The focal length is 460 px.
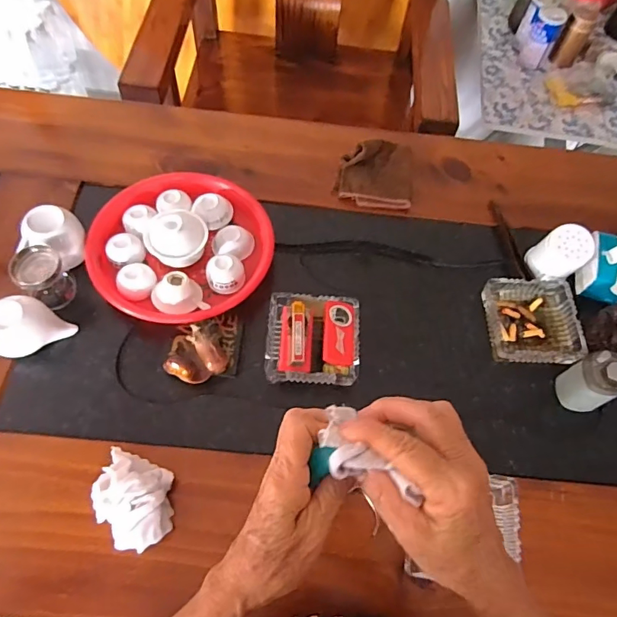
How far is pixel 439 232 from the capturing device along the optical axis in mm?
740

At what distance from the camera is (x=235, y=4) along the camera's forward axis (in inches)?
58.95

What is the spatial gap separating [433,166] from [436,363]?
0.36m

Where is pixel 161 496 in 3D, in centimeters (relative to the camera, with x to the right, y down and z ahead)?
(-15.9, 20.5, 49.3)

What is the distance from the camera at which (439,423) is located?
28.4 cm

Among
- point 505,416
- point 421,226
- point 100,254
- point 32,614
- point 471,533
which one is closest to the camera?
point 471,533

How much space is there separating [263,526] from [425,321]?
452mm

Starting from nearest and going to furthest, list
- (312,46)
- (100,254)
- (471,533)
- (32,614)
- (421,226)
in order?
1. (471,533)
2. (32,614)
3. (100,254)
4. (421,226)
5. (312,46)

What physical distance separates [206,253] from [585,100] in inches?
40.55

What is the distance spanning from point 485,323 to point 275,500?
487 millimetres

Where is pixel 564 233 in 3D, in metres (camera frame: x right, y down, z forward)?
(0.353, -0.102, 0.647)

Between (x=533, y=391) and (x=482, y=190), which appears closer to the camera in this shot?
(x=533, y=391)

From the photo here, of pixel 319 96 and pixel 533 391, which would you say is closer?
pixel 533 391

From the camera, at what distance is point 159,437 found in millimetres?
564

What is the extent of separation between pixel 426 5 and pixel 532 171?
2.358 feet

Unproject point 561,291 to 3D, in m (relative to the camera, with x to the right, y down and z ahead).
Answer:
(0.366, -0.024, 0.673)

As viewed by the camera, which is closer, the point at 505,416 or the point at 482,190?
the point at 505,416

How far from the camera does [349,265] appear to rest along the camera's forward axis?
714 millimetres

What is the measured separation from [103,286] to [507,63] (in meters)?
1.15

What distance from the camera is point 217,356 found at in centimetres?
59.3

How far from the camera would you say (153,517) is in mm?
482

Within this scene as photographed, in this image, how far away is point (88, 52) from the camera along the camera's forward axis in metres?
1.81

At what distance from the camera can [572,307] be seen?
0.65 metres
